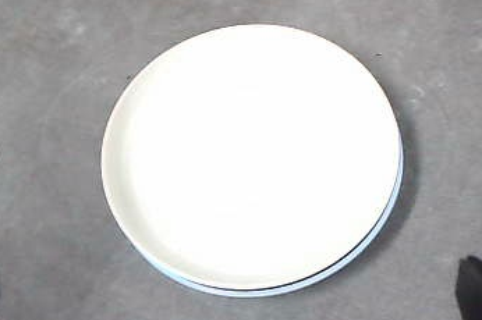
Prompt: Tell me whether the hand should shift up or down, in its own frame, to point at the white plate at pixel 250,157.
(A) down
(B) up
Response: (A)

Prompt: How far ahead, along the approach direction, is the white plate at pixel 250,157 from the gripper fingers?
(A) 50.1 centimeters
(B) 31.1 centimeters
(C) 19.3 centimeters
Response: (B)

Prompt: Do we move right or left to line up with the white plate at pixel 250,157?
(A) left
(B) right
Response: (B)

